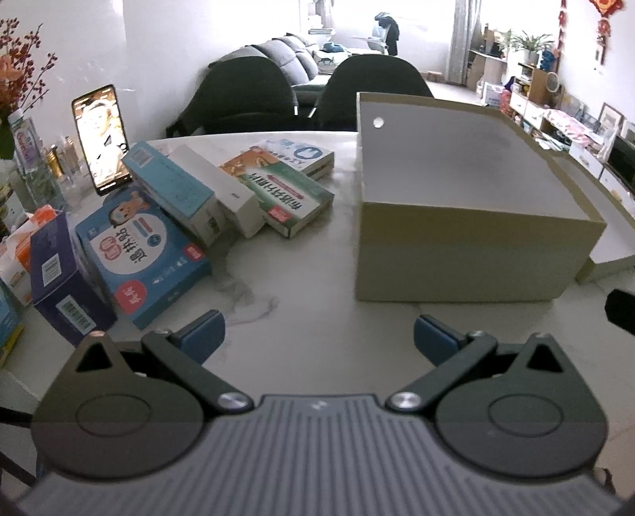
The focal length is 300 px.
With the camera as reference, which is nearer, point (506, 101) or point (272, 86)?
point (272, 86)

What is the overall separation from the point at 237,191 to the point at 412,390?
0.297 m

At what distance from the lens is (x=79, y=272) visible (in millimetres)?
208

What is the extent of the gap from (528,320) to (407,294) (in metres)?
0.151

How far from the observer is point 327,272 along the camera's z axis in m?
0.329

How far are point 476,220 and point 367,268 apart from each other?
0.107 meters

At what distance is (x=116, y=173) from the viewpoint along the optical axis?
1.202 ft

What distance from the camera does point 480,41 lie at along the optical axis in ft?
10.710

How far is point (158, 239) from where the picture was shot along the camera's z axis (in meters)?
0.307

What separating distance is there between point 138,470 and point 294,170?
1.343 feet

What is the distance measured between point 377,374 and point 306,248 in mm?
170

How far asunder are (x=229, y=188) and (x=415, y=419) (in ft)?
1.020

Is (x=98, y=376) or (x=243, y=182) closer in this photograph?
(x=98, y=376)

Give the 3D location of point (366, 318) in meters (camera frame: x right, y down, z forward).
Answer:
(0.046, 0.068, 0.286)

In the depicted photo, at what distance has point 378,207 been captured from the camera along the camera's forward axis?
220 millimetres

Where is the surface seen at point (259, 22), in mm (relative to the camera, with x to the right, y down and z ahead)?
(-492, -1849, 1858)

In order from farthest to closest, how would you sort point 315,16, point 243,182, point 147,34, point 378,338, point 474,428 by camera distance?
point 315,16 → point 147,34 → point 243,182 → point 378,338 → point 474,428

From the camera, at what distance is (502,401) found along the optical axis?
53mm

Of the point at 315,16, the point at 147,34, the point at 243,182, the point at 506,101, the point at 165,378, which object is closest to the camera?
the point at 165,378

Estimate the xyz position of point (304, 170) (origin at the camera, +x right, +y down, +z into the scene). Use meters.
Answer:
(-0.023, -0.116, 0.423)

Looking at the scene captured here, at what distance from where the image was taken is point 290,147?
47.1cm

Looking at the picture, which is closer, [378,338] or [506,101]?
[378,338]

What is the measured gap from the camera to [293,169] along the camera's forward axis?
0.415 metres
